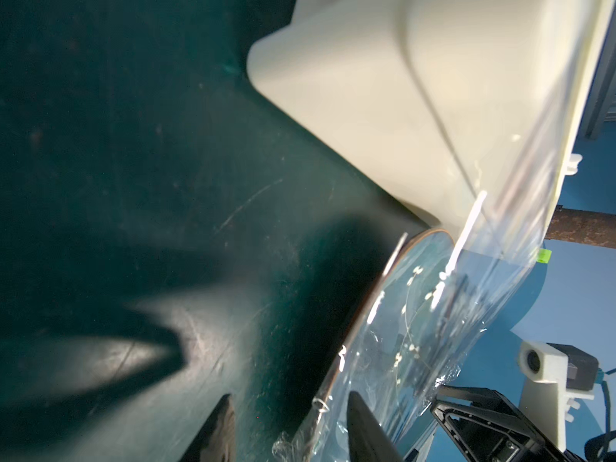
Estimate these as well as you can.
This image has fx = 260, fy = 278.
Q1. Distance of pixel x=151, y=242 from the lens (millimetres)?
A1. 78 mm

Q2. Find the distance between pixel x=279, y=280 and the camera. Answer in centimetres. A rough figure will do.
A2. 12 cm

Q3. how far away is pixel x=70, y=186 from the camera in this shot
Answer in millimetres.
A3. 61 mm

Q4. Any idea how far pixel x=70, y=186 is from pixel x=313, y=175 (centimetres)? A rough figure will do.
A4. 9 cm

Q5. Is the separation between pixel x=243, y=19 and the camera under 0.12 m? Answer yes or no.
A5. yes

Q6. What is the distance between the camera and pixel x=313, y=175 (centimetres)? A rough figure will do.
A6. 12 cm

